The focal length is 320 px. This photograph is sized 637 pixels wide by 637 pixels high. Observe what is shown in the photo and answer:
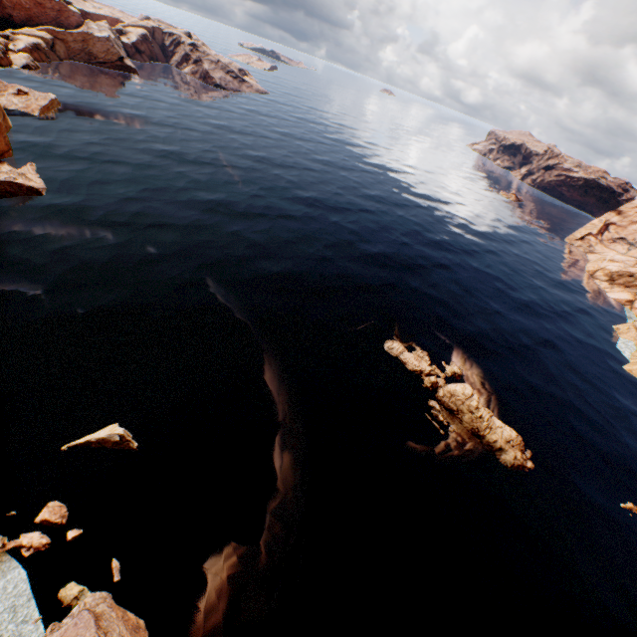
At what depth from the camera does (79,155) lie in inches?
1959

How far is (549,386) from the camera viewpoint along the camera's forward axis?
39.9 meters

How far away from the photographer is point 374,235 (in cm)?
5862

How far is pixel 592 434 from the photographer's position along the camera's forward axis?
35688 mm

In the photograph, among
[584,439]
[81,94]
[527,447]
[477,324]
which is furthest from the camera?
[81,94]

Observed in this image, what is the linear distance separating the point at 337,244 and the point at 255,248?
1442 cm

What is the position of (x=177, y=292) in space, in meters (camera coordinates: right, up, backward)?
(-15.02, 2.81, -33.97)

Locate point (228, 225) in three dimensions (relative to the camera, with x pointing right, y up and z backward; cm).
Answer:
(-1327, 1371, -4691)

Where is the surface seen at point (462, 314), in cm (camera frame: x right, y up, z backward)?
(2115, 66, -4684)

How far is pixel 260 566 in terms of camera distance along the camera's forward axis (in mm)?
19125

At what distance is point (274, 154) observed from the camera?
7656 cm

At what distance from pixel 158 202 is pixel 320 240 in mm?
24507

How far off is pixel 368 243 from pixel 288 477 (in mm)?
42018

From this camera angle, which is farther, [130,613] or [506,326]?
[506,326]

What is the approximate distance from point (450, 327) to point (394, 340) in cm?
1042

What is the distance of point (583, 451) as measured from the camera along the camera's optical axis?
33406mm

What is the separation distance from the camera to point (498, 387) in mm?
37031

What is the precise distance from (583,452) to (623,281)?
190 ft

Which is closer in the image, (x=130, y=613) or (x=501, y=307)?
(x=130, y=613)

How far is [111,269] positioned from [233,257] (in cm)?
1353

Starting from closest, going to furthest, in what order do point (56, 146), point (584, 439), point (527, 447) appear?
point (527, 447)
point (584, 439)
point (56, 146)

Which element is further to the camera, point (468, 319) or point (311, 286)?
point (468, 319)

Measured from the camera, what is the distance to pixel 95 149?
5269 cm
